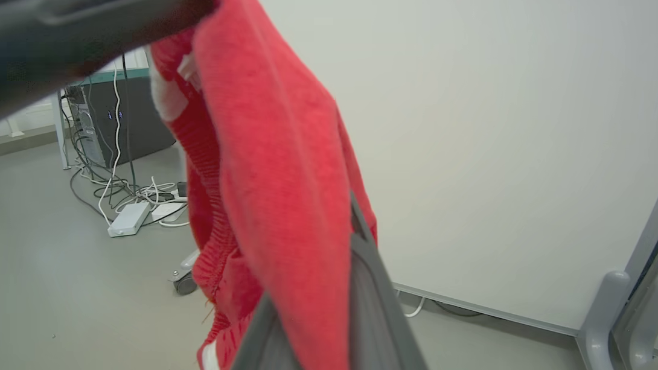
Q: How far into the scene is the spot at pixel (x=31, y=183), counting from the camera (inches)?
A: 59.1 in.
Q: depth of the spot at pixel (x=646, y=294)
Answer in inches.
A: 20.2 in.
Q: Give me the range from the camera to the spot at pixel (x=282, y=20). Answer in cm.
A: 59.7 cm.
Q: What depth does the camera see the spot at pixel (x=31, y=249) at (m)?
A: 1.002 m.
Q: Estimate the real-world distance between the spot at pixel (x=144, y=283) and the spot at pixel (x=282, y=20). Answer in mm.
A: 800 mm.
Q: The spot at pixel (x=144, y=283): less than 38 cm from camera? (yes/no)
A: No.
